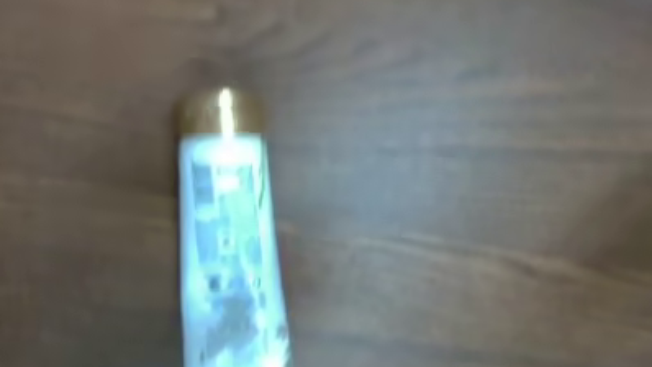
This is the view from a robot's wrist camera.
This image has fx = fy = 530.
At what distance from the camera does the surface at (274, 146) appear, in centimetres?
about 34.5 centimetres
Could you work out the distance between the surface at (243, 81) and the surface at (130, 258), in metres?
about 0.131 metres
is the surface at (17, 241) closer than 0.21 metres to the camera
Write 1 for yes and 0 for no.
0
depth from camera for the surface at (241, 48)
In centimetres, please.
about 34.4 centimetres
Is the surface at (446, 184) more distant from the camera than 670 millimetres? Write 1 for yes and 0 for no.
0
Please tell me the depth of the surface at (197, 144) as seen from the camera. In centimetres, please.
about 30.3 centimetres
